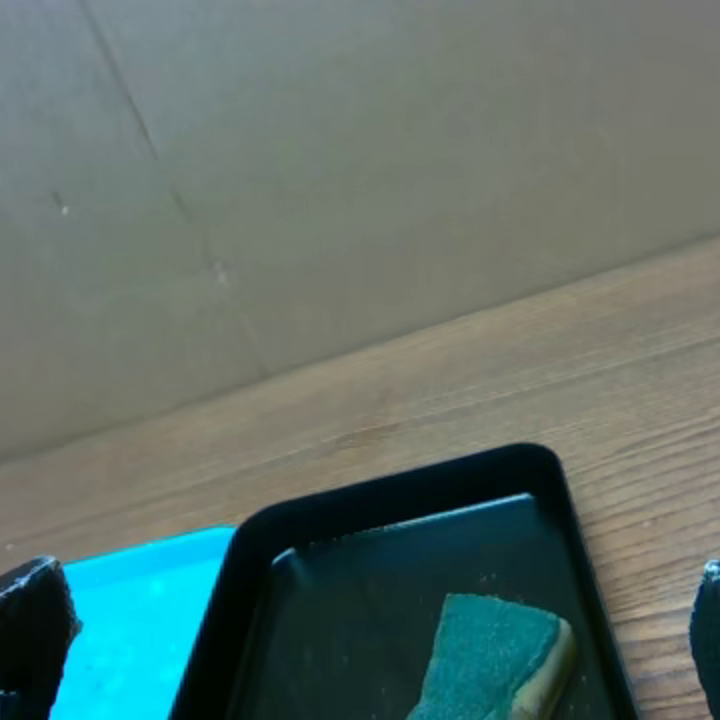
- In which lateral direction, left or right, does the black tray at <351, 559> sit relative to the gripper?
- Left, that's it.
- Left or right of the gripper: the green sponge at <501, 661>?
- For the green sponge at <501, 661>, it's right.
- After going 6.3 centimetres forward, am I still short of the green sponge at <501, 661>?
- Yes.
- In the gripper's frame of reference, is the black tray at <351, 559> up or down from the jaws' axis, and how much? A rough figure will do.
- The up/down move of the end effector in its own frame that lines it up with the black tray at <351, 559> is 0.19 metres down.
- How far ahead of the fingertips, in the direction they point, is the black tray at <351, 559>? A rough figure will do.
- The black tray at <351, 559> is 0.21 metres ahead.
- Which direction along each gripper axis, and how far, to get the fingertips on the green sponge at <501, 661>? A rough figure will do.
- Go 0.05 metres to the right, 0.14 metres down and 0.11 metres forward.
